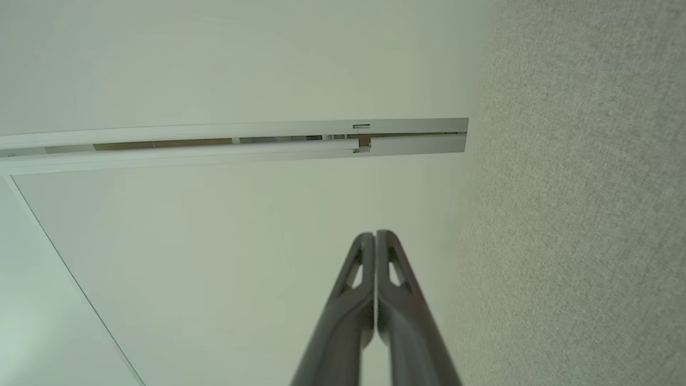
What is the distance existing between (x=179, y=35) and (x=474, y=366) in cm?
69.9

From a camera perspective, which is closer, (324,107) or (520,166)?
(520,166)

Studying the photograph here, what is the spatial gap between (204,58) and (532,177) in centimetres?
62.2

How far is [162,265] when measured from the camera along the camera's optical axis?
2.887ft

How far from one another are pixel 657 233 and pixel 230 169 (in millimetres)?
730

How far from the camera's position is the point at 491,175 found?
316 millimetres

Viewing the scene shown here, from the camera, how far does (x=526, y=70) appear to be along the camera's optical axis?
25.3cm

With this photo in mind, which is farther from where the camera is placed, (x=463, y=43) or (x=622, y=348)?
(x=463, y=43)

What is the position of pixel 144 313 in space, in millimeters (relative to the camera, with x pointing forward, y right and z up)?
(957, -532, -325)

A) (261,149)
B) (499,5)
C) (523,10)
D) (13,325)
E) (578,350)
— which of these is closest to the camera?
(578,350)

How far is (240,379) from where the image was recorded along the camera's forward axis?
110.3 cm

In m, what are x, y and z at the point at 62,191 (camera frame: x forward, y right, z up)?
(0.783, -0.602, 0.003)

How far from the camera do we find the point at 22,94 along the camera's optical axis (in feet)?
2.303

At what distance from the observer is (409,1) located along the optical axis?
0.617m

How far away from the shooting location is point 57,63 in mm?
677

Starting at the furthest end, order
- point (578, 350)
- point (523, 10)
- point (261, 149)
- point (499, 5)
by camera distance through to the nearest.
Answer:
point (261, 149), point (499, 5), point (523, 10), point (578, 350)

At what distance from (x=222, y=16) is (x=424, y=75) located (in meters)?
0.375

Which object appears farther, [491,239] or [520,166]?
[491,239]

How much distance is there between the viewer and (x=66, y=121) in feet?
2.382

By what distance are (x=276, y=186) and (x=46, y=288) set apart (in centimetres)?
67.7

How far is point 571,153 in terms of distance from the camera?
0.648 ft

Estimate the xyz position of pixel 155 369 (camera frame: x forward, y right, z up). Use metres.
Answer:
(1.070, -0.569, -0.538)

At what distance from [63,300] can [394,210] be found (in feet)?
2.928
